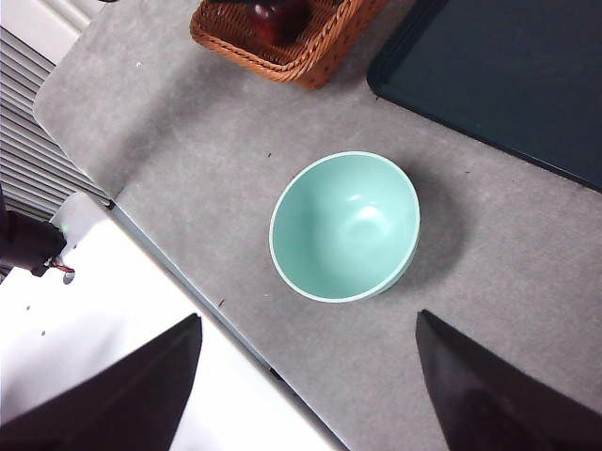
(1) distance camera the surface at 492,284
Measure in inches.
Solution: approximately 12.2 inches
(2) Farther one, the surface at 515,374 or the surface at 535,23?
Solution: the surface at 535,23
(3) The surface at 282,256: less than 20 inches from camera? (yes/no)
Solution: yes
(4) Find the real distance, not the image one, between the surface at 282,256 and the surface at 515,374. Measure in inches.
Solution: approximately 9.8 inches
